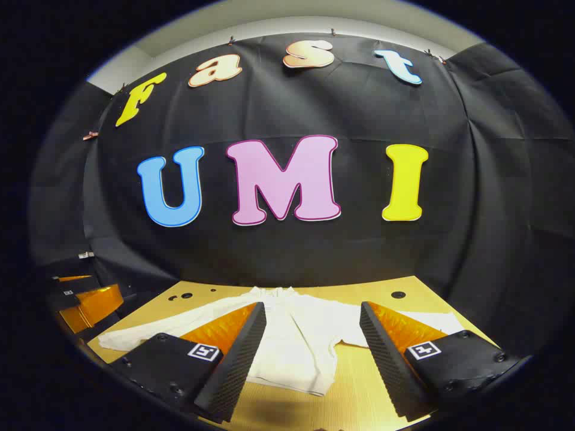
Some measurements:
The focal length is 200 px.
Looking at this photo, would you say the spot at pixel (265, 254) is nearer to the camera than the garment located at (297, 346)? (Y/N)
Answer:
N
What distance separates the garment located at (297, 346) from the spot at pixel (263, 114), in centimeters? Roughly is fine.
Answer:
79 centimeters
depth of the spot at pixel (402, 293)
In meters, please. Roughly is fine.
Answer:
0.56 meters
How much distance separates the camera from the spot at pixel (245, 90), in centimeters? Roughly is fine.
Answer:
55 centimeters
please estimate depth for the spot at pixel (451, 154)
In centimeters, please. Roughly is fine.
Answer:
53 centimeters
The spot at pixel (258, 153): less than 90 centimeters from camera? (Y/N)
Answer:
Y
